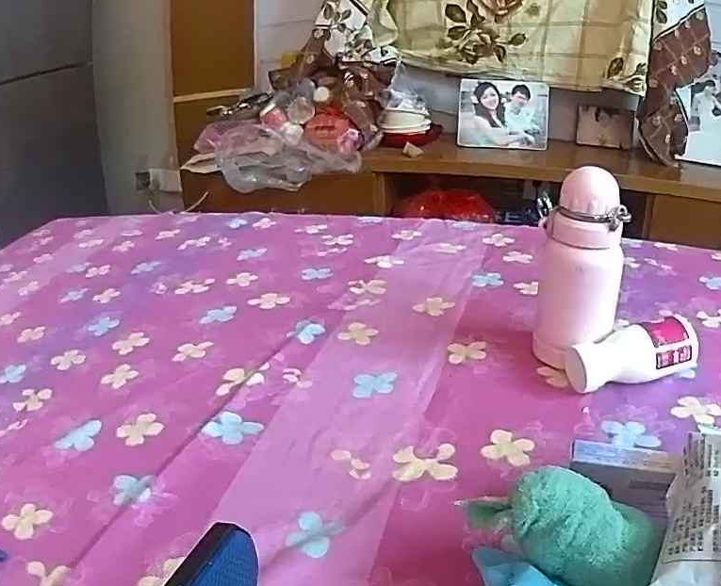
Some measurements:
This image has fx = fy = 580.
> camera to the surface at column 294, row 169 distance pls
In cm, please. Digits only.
151
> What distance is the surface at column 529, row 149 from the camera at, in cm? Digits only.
154
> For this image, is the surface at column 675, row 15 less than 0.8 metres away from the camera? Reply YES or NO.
NO
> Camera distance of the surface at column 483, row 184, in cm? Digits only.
153
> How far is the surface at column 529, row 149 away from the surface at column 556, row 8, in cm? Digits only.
41
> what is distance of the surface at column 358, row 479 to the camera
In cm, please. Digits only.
36
